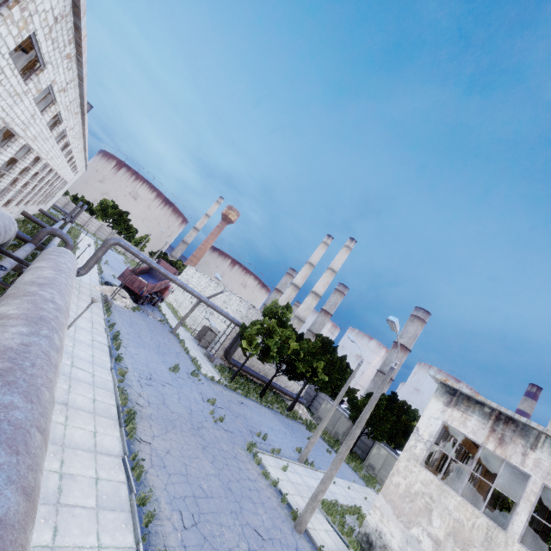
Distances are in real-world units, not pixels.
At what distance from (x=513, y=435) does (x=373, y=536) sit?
8.59 m

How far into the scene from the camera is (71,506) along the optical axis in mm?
6914

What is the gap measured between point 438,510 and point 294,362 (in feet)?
55.4

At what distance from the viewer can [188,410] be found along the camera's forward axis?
16.1 meters

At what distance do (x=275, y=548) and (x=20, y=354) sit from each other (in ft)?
43.5

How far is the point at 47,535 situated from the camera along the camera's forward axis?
6.02 m

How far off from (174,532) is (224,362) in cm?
2663

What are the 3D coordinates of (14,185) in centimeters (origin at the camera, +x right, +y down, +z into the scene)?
(-1941, -668, 2047)

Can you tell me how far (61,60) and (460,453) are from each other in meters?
32.9

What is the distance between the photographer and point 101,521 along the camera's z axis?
7.06m

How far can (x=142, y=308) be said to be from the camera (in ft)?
105

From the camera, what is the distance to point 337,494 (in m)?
19.7

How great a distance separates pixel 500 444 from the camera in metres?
13.2

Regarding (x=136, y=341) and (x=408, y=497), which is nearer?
(x=408, y=497)

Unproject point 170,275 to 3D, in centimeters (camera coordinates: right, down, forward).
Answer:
(-1007, 4, 2630)

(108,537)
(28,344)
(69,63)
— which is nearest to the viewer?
(28,344)

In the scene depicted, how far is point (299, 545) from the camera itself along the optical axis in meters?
11.5

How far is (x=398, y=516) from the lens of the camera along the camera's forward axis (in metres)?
13.9

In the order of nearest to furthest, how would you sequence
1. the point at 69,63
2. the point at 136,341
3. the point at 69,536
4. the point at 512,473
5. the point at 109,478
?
the point at 69,536
the point at 109,478
the point at 69,63
the point at 136,341
the point at 512,473

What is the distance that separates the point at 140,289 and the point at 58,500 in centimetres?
2549

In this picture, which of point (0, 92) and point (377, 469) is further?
point (377, 469)

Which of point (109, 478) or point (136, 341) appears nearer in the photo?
point (109, 478)

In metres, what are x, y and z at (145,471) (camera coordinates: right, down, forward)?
(-4.54, 6.82, 9.59)
